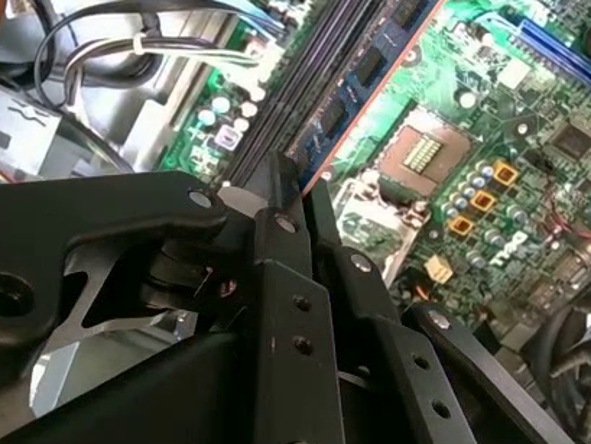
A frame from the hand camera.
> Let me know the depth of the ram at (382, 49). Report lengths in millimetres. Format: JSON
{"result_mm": 153}
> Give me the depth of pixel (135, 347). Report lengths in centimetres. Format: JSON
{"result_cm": 35.3}
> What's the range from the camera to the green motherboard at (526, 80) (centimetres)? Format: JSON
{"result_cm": 29.5}
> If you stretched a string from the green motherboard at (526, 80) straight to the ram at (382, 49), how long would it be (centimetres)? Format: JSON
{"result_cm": 17.2}
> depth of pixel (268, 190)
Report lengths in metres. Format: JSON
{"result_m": 0.142}
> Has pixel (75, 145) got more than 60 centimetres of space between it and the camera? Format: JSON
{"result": false}
